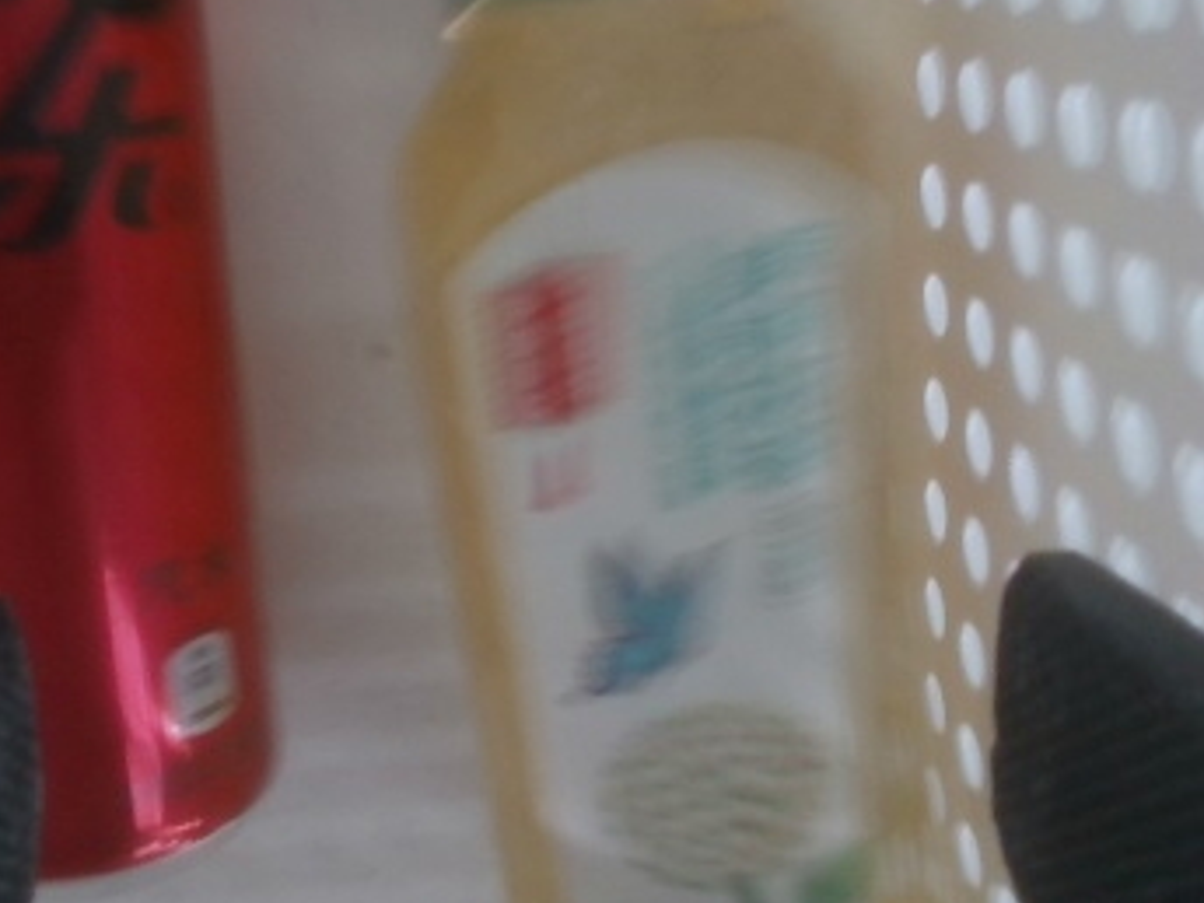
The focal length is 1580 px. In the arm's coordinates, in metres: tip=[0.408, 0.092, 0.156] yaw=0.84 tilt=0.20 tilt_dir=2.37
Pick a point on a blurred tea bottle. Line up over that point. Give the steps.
Blurred tea bottle: at (666, 334)
Going straight down, the gripper lands at: (506, 439)
Gap right in the picture ≈ 0.020 m
Gap up in the picture ≈ 0.014 m
Picture right, in the arm's axes = (cos(yaw), sin(yaw)) = (cos(0.84), sin(0.84)) = (0.667, 0.745)
Picture up, in the arm's axes = (-sin(yaw), cos(yaw)) = (-0.745, 0.667)
Move = gap right × picture right + gap up × picture up = 0.020 × (0.667, 0.745) + 0.014 × (-0.745, 0.667) = (0.003, 0.024) m
Target = tip + move = (0.408, 0.092) + (0.003, 0.024) = (0.411, 0.116) m
Distance to move = √(0.003² + 0.024²) = 0.024 m
Lined up already (within 0.02 m)? 0.024 ≥ 0.02, so no
